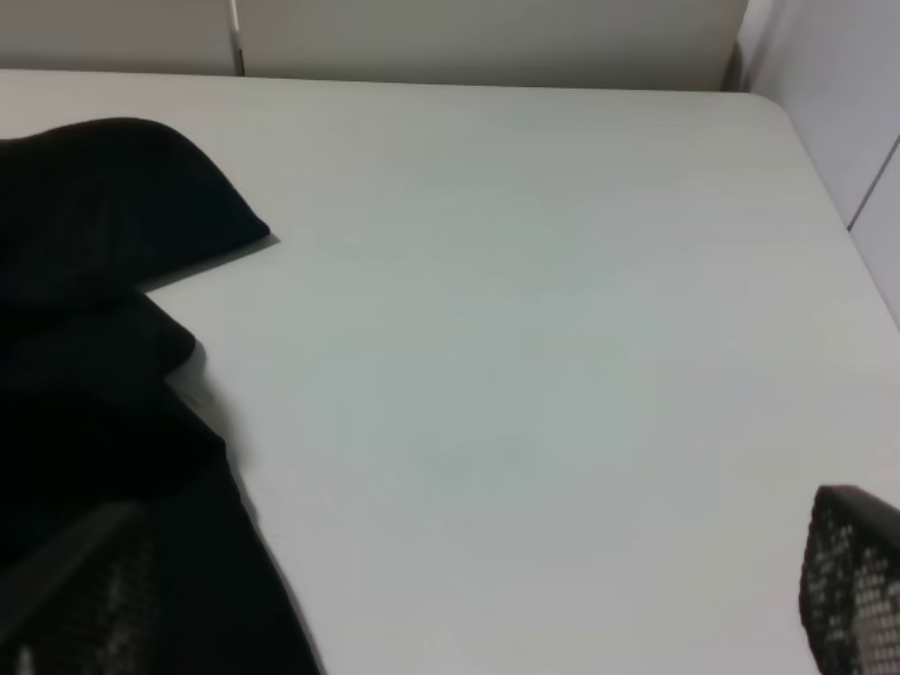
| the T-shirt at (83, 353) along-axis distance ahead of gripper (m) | 0.325 |
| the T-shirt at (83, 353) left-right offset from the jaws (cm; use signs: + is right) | -18.8 |
